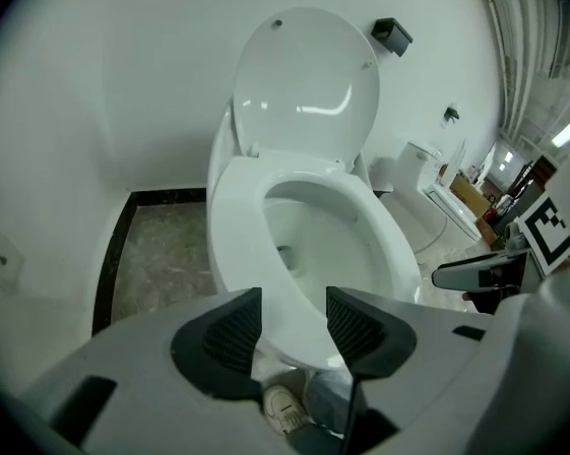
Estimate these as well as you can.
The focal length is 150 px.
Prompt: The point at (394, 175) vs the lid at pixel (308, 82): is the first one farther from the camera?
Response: yes

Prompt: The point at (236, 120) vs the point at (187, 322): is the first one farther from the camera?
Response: yes

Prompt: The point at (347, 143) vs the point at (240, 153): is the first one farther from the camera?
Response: yes

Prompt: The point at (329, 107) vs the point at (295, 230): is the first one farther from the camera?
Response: no

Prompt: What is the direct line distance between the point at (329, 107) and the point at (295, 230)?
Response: 35.1 cm

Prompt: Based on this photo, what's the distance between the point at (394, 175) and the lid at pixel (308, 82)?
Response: 88.4 cm

